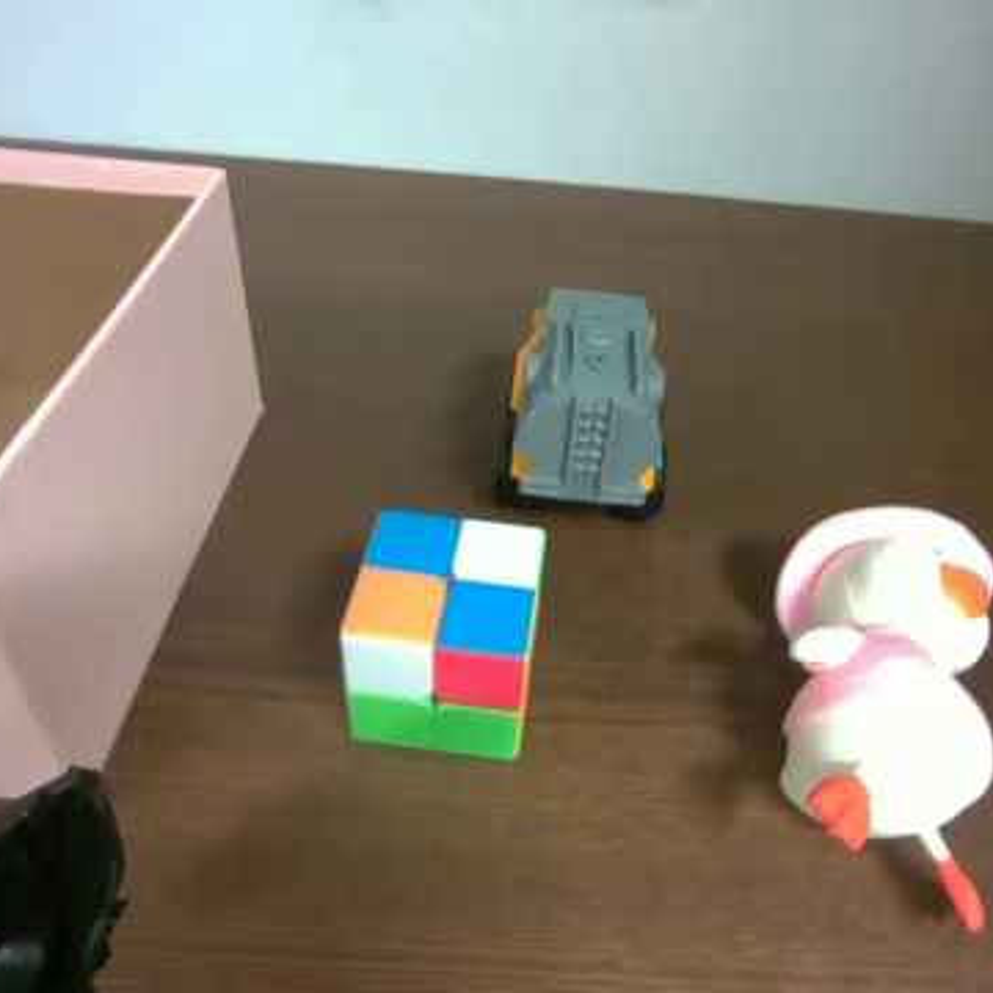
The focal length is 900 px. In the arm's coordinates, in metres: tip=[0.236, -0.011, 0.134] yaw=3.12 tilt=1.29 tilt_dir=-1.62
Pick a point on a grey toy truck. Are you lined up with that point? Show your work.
Grey toy truck: at (586, 445)
Spot straight below the gripper: below the picture
Error right in the picture ≈ 0.021 m
Error up in the picture ≈ 0.192 m
Picture right, in the arm's axes = (cos(yaw), sin(yaw)) = (cos(3.12), sin(3.12)) = (-1.000, 0.022)
Picture up, in the arm's axes = (-sin(yaw), cos(yaw)) = (-0.022, -1.000)
Move = error right * picture right + error up * picture up = 0.021 * (-1.000, 0.022) + 0.192 * (-0.022, -1.000) = (-0.025, -0.192) m
Target = tip + move = (0.236, -0.011) + (-0.025, -0.192) = (0.211, -0.203) m
Distance to move = sqrt((-0.025)^2 + (-0.192)^2) = 0.194 m
Lined up (within 0.02 m)? 0.194 >= 0.02, so no
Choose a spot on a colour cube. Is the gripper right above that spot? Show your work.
Colour cube: at (442, 602)
Spot straight below the gripper: below the picture
Error right in the picture ≈ -0.021 m
Error up in the picture ≈ 0.117 m
Picture right, in the arm's axes = (cos(yaw), sin(yaw)) = (cos(3.12), sin(3.12)) = (-1.000, 0.022)
Picture up, in the arm's axes = (-sin(yaw), cos(yaw)) = (-0.022, -1.000)
Move = error right * picture right + error up * picture up = -0.021 * (-1.000, 0.022) + 0.117 * (-0.022, -1.000) = (0.018, -0.117) m
Target = tip + move = (0.236, -0.011) + (0.018, -0.117) = (0.254, -0.128) m
Distance to move = sqrt(0.018^2 + (-0.117)^2) = 0.118 m
Lined up (within 0.02 m)? 0.118 >= 0.02, so no
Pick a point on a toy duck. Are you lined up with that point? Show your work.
Toy duck: at (884, 580)
Spot straight below the gripper: below the picture
Error right in the picture ≈ 0.111 m
Error up in the picture ≈ 0.140 m
Picture right, in the arm's axes = (cos(yaw), sin(yaw)) = (cos(3.12), sin(3.12)) = (-1.000, 0.022)
Picture up, in the arm's axes = (-sin(yaw), cos(yaw)) = (-0.022, -1.000)
Move = error right * picture right + error up * picture up = 0.111 * (-1.000, 0.022) + 0.140 * (-0.022, -1.000) = (-0.114, -0.138) m
Target = tip + move = (0.236, -0.011) + (-0.114, -0.138) = (0.122, -0.149) m
Distance to move = sqrt((-0.114)^2 + (-0.138)^2) = 0.179 m
Lined up (within 0.02 m)? 0.179 >= 0.02, so no
